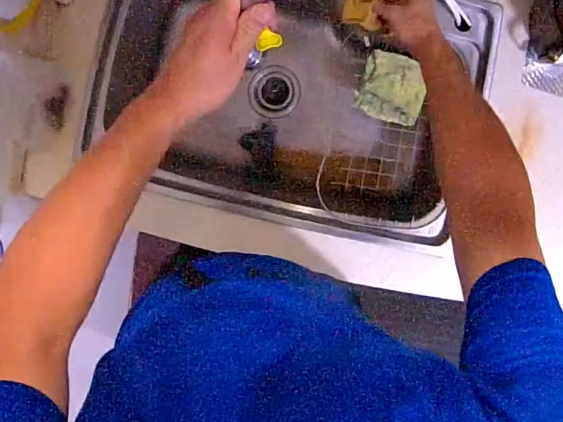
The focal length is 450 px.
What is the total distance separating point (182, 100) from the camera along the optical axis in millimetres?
359

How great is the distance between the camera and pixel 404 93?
0.76 meters

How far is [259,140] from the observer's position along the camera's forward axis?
0.91 meters

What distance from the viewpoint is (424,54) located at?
521 mm

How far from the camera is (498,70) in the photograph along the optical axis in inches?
26.17

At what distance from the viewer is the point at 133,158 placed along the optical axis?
0.35 metres
